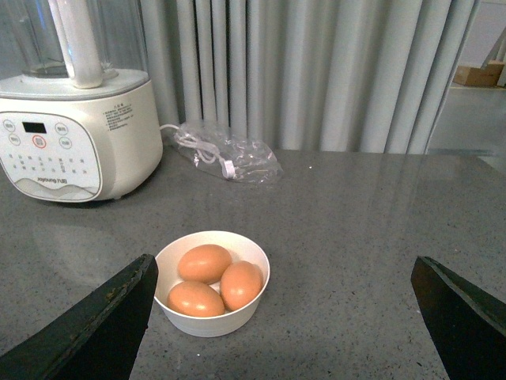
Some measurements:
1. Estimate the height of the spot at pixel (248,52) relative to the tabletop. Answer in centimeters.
20.0 centimetres
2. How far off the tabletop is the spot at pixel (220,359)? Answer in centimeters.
0.0 centimetres
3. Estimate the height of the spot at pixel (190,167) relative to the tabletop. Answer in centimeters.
0.0 centimetres
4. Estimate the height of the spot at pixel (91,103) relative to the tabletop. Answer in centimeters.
16.3 centimetres
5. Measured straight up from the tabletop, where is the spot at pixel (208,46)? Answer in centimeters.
20.9 centimetres
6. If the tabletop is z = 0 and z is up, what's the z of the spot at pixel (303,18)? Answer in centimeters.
25.8 centimetres
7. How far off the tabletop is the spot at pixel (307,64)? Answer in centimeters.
17.9 centimetres
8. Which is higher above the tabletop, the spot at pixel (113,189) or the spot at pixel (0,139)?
the spot at pixel (0,139)
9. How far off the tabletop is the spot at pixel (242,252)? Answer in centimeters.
3.2 centimetres
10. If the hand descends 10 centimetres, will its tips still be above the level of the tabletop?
yes
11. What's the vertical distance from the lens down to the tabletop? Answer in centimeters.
26.5 centimetres
